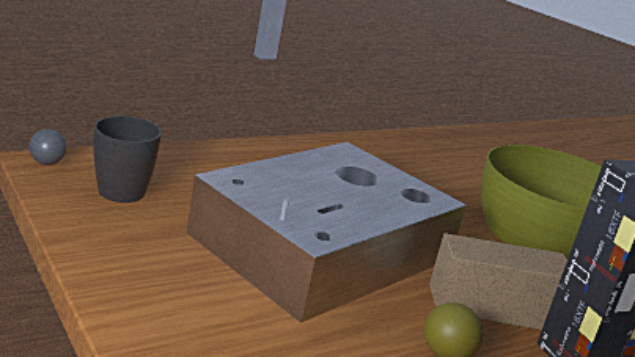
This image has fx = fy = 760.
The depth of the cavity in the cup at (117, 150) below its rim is 62 millimetres.
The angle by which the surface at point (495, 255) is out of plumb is 90 degrees.
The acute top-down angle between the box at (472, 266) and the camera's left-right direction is 1 degree.
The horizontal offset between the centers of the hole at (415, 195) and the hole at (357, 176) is 57 millimetres.
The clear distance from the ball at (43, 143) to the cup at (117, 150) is 45 millimetres.
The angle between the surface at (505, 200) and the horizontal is 84 degrees.
